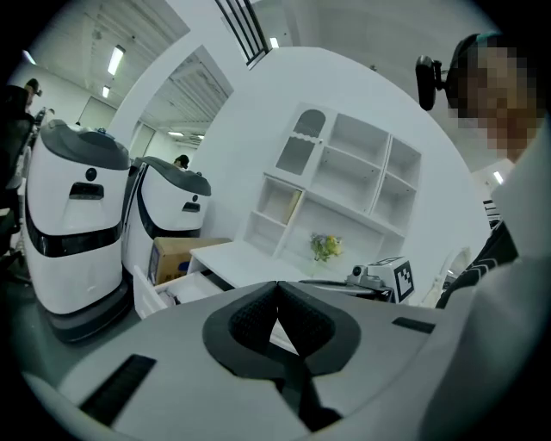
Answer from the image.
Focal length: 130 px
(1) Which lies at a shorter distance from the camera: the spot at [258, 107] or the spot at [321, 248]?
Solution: spot at [321, 248]
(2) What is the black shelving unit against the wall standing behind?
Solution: The shelving unit is white, not black, and it stands at the back of a white desk.
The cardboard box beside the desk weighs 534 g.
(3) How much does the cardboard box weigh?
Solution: 534 g
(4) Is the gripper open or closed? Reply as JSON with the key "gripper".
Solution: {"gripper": "closed"}
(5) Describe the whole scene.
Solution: This is a fisheye view of a bright indoor workspace, with a white desk and shelving unit holding a small bunch of flowers. Two large white and grey machines stand on the left, and a person wearing a head-mounted device is at the right edge. A black gripper is visible at the bottom.
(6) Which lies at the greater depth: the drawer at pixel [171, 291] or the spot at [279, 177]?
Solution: spot at [279, 177]
